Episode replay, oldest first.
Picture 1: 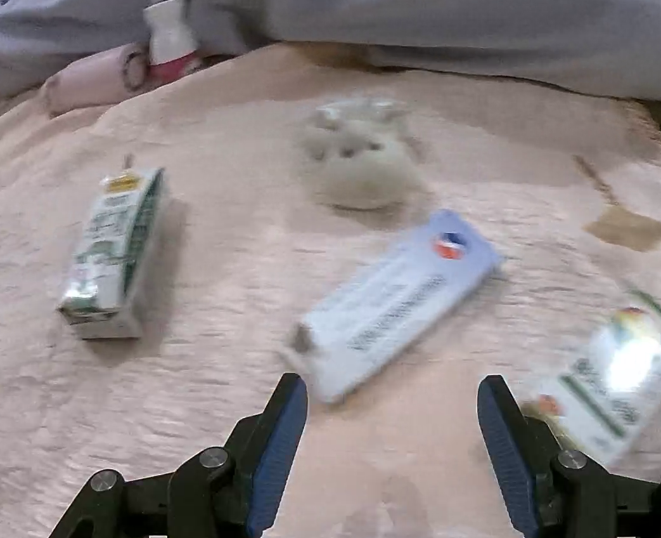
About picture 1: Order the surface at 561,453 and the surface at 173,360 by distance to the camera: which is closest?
The surface at 561,453 is in front.
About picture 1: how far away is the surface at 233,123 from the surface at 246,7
My estimate is 12.6 cm.
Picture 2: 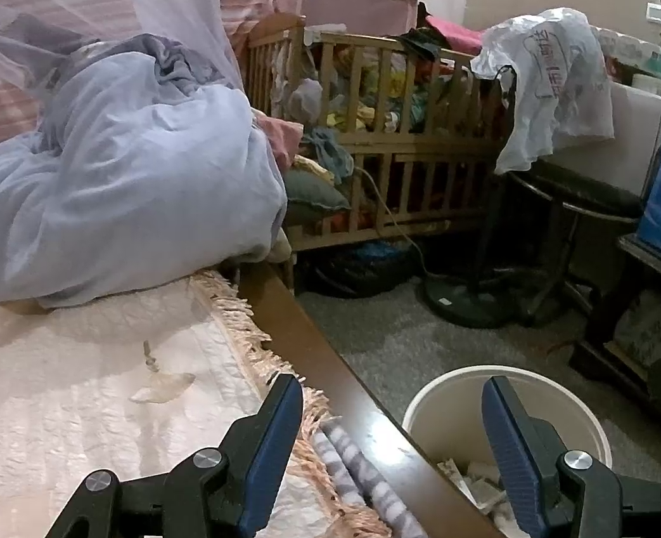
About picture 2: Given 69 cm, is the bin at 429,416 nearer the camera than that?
yes
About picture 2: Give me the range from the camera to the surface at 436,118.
Depth: 111.4 cm.
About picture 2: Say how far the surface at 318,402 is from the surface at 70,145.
roughly 40.0 cm
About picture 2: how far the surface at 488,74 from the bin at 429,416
Approximately 101.0 cm.
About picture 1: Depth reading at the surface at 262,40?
Roughly 34.4 cm.
